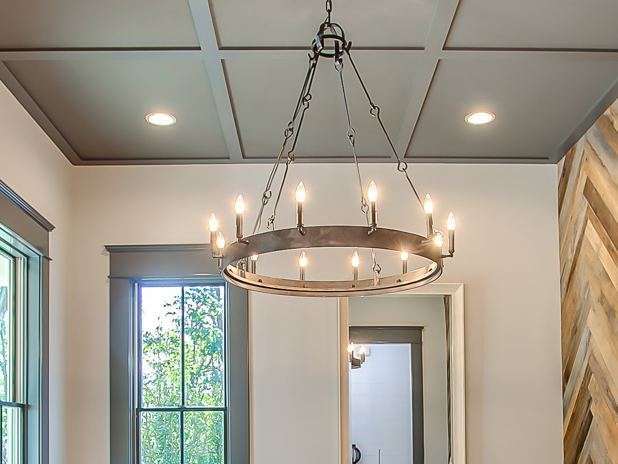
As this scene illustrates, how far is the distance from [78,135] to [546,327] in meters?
2.44

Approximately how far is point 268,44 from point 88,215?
1.65m

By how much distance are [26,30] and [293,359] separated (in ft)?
6.65

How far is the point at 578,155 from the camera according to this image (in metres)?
3.71

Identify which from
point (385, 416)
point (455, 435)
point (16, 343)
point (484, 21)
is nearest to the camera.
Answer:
point (484, 21)

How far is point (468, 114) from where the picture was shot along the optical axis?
135 inches

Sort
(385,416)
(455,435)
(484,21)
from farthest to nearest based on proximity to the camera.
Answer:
1. (385,416)
2. (455,435)
3. (484,21)

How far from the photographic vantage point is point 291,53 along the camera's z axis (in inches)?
113

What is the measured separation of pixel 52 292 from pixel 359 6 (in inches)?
79.0

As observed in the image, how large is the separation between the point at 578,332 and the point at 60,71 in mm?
2529

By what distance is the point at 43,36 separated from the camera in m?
2.68

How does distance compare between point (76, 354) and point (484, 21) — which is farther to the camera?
point (76, 354)

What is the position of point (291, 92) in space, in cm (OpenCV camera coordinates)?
(-7, -57, 320)

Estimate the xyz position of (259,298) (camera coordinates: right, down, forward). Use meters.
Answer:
(-0.25, 0.34, 3.99)

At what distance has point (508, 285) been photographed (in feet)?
13.0

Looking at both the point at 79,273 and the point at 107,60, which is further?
the point at 79,273

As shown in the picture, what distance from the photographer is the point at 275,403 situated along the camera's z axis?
3885 mm

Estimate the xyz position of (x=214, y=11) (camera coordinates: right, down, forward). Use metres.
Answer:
(-0.31, -0.72, 2.57)

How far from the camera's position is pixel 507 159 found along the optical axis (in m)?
4.03

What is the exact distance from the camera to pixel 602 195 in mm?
3379

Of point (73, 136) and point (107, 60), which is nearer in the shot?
point (107, 60)

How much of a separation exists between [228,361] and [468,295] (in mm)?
1243

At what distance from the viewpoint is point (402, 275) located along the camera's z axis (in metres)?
2.51
